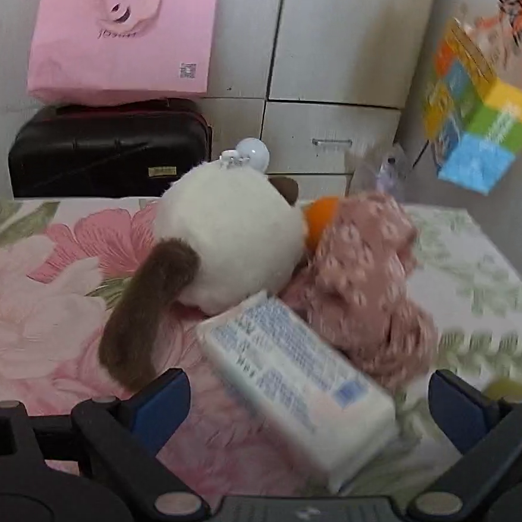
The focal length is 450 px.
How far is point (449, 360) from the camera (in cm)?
22.8
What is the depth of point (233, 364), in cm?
17.7
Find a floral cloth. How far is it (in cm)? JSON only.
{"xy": [47, 273], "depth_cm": 21.8}
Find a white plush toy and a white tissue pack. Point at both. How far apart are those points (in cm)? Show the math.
White plush toy: pixel (229, 233), depth ≈ 18.8 cm
White tissue pack: pixel (335, 418), depth ≈ 15.9 cm
Gap in the image plane ≈ 8.3 cm
Depth gap = 18.8 - 15.9 = 2.9 cm
Total distance = sqrt(gap in the image plane^2 + depth gap^2) = sqrt(8.3^2 + 2.9^2) = 8.8 cm
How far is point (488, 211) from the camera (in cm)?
75.2
